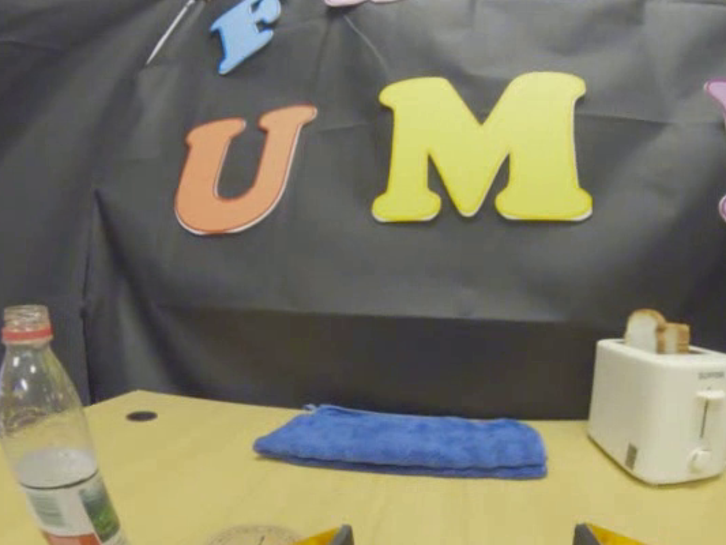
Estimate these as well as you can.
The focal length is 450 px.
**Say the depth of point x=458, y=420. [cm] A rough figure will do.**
Around 58 cm

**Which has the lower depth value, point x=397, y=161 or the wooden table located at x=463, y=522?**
The wooden table located at x=463, y=522

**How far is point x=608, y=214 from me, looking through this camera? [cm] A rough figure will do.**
Around 66 cm

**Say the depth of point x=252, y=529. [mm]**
Around 321 mm

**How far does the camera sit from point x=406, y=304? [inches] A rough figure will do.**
Around 30 in

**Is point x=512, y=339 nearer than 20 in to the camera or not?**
No

